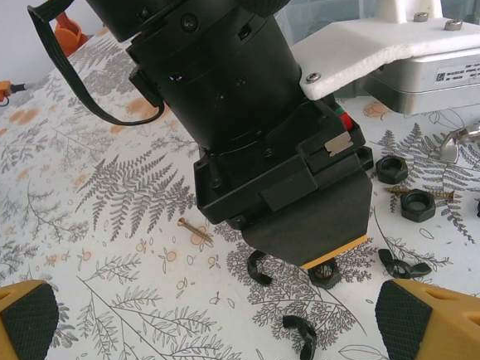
The approach depth from the fingertips to the thin screw seen at (182, 223) is about 15 centimetres.
The lateral offset of the thin screw seen at (182, 223) from the gripper fingertips is 3 centimetres to the left.
